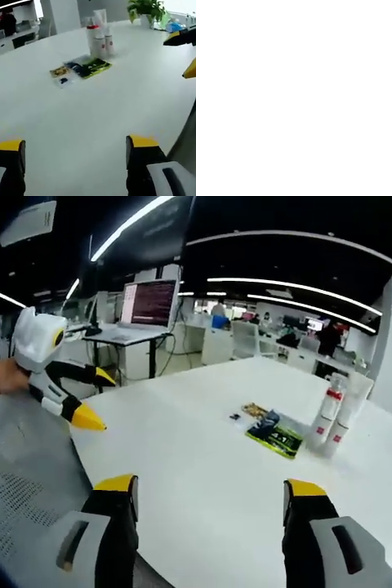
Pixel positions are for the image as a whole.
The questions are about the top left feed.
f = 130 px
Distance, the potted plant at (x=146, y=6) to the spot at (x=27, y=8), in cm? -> It comes to 546.8 centimeters.
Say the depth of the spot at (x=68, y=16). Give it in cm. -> About 251.6 centimeters.
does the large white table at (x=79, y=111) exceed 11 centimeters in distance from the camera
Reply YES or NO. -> YES
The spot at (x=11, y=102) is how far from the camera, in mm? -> Estimated at 299 millimeters.
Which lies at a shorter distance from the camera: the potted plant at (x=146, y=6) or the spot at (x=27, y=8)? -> It looks like the potted plant at (x=146, y=6) is nearer.
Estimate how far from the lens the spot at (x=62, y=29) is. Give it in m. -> Its depth is about 2.587 meters.
